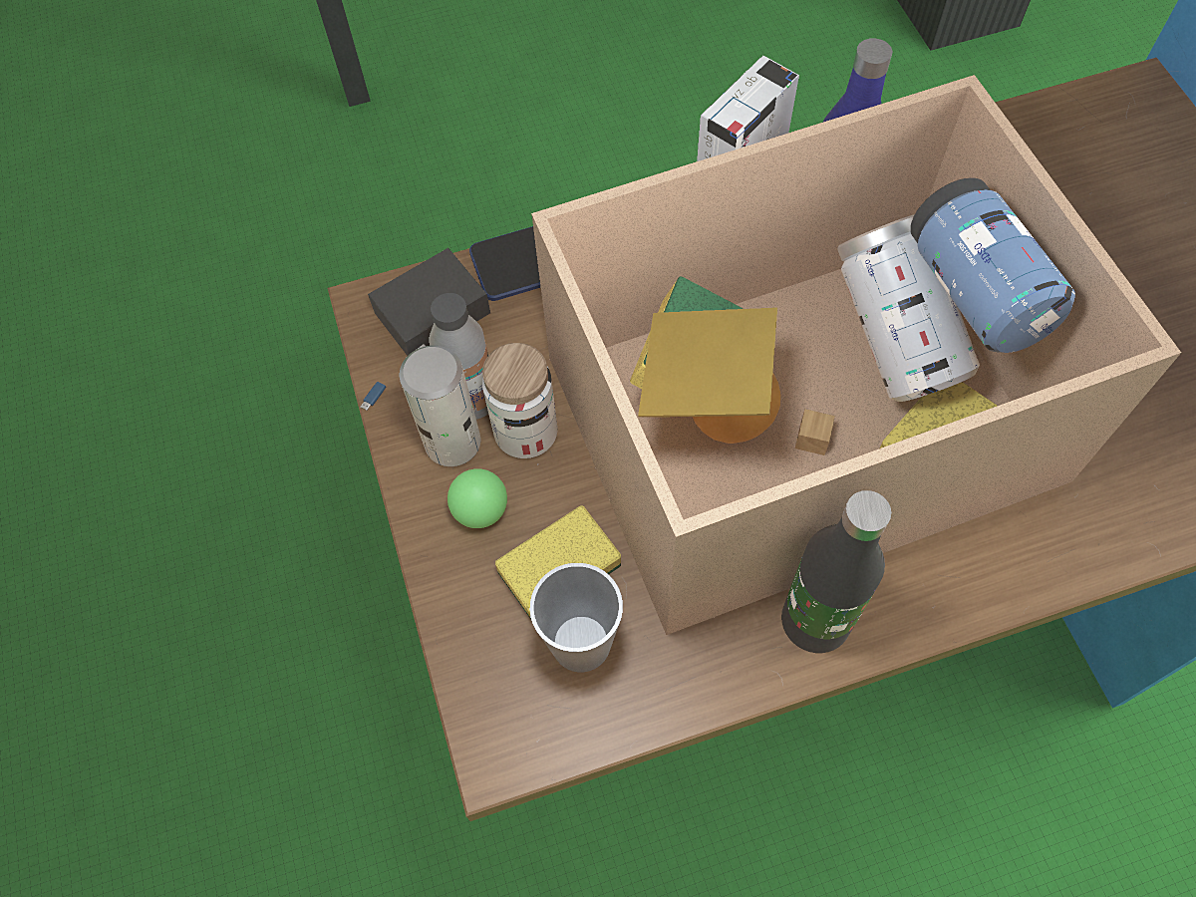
Q1. What's the z-distance of the bottle at (837, 576) from the camera? [cm] Roughly is fine. Leave out the unit.
A1. 79

Q2. Which sits further from the lens, pixel (54, 62) or the jar at (519, 400)?
A2. pixel (54, 62)

Q3. In terms of distance to the camera, which is greater: the box at (417, 295) or pixel (626, 434)?
A3. box at (417, 295)

Q4. So how far away from us is the cube at (814, 432) in this picture? [cm] Roughly is fine. Leave out the unit.
A4. 98

Q5. Check: pixel (758, 563) nearer than 200 centimetres to camera? (Y/N)
A5. Y

Q6. Find which of pixel (834, 444) and pixel (708, 555) lies farther from the camera.
A6. pixel (834, 444)

